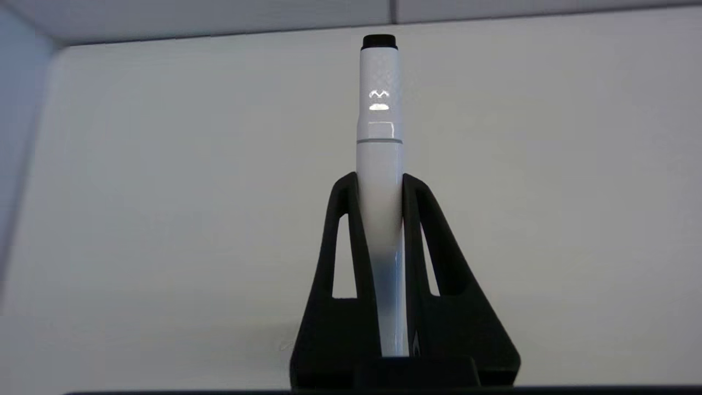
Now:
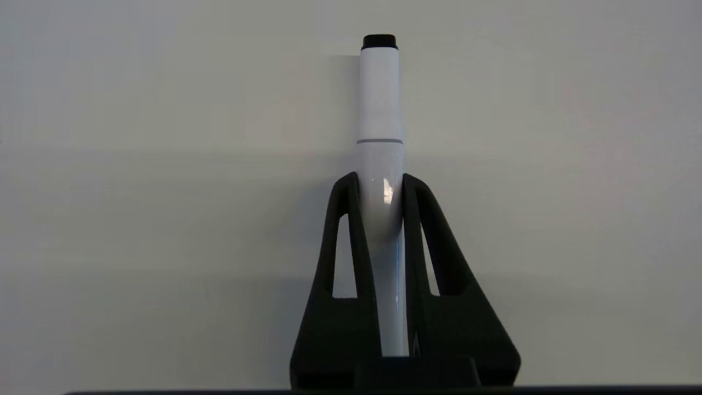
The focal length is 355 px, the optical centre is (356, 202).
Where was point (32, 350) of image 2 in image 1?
[87, 294]
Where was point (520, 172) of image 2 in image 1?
[280, 219]
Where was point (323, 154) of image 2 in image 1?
[206, 214]
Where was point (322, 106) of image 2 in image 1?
[207, 196]
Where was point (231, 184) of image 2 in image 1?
[171, 226]
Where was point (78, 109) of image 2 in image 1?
[122, 200]
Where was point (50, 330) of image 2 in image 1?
[95, 285]
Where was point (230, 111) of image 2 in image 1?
[174, 199]
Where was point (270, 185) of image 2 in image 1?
[185, 226]
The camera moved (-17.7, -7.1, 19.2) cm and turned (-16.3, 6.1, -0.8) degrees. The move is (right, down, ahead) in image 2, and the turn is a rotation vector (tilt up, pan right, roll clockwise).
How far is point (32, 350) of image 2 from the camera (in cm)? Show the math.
Match in image 1: (87, 294)
Lens distortion: small
With the camera's turn undone = (87, 294) rotated by (16.3, -6.1, 0.8) degrees = (32, 190)
Parallax in y = 190 − 350 = -160 px
Pixels from centre = 190 − 202 = -12 px
Depth = (focal length × move down − pixels from centre × move ahead) ÷ parallax = (355 × (-7.1) − (-12) × 19.2) ÷ (-160) = (-2520.5 − (-230.4)) ÷ (-160) = -2290.1 ÷ (-160) = 14.3 cm
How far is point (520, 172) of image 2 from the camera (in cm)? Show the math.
Match in image 1: (280, 219)
Lens distortion: small
With the camera's turn undone = (280, 219) rotated by (16.3, -6.1, 0.8) degrees = (237, 114)
Parallax in x = 237 − 520 = -283 px
Pixels from centre = 237 − 356 = -119 px
Depth = (focal length × move right − pixels from centre × move ahead) ÷ parallax = (355 × (-17.7) − (-119) × 19.2) ÷ (-283) = (-6283.5 − (-2284.8)) ÷ (-283) = -3998.7 ÷ (-283) = 14.1 cm
